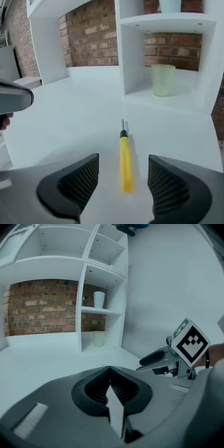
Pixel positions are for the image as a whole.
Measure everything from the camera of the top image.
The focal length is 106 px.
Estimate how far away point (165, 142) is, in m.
0.21
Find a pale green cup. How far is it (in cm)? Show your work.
Pixel: (163, 79)
Opposite edges: (151, 80), (174, 80)
Size in the image = 174 - 151 = 23 px
True size ≈ 7.4 cm
Distance from the camera = focal length * true size / size in the image = 106 * 7.4 / 23 = 34.1 cm
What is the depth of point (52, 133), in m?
0.24
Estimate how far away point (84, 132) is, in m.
0.24
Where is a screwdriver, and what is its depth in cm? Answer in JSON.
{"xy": [126, 165], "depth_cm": 15.0}
